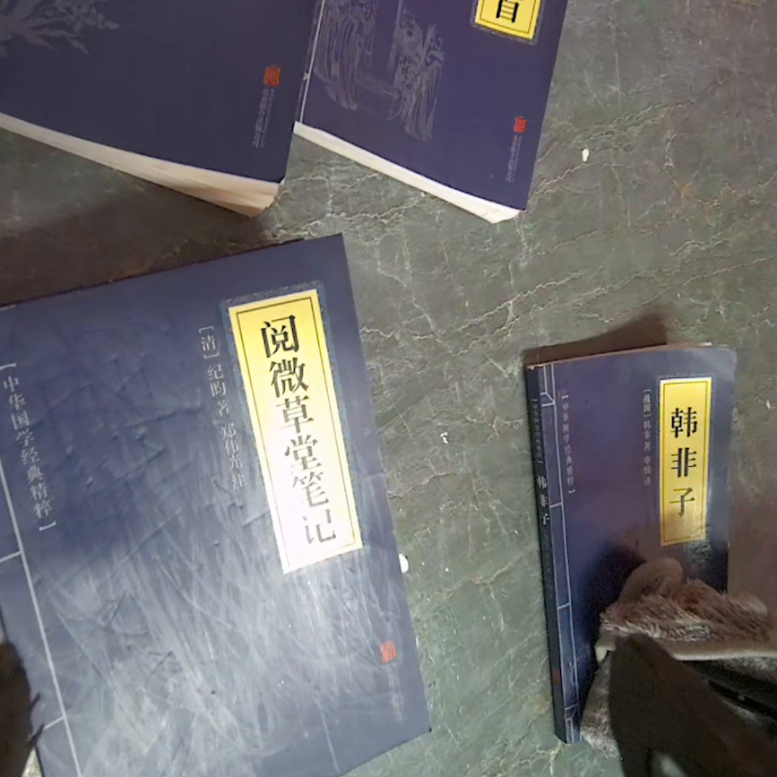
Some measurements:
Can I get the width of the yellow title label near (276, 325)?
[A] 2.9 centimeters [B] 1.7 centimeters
A
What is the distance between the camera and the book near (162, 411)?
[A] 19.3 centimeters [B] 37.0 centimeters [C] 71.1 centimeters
A
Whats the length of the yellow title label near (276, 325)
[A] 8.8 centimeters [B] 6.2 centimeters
A
